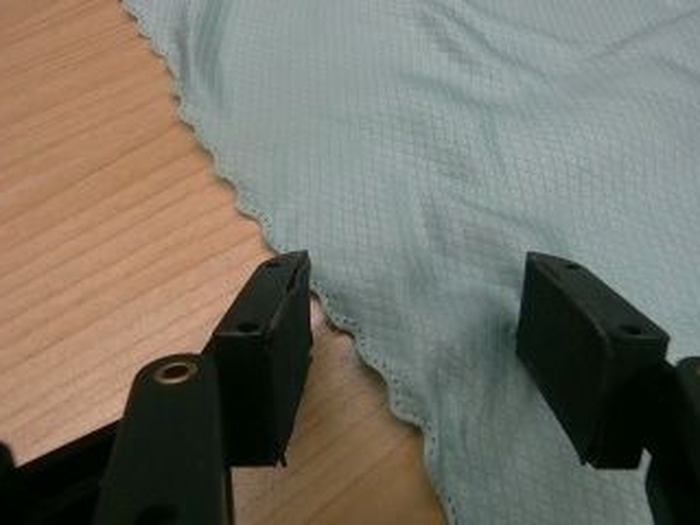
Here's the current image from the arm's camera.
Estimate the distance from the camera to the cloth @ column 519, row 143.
The range from the camera to the cloth @ column 519, row 143 is 137 mm.
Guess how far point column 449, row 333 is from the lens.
The depth of point column 449, row 333 is 110 mm.
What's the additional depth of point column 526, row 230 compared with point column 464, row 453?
Taking point column 464, row 453 as the reference, point column 526, row 230 is farther away by 25 mm.
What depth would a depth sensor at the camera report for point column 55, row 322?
The camera is separated from point column 55, row 322 by 118 mm.
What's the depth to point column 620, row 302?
The z-distance from the camera to point column 620, row 302 is 72 mm.
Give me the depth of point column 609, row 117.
The camera's distance to point column 609, row 117 comes out to 138 mm.
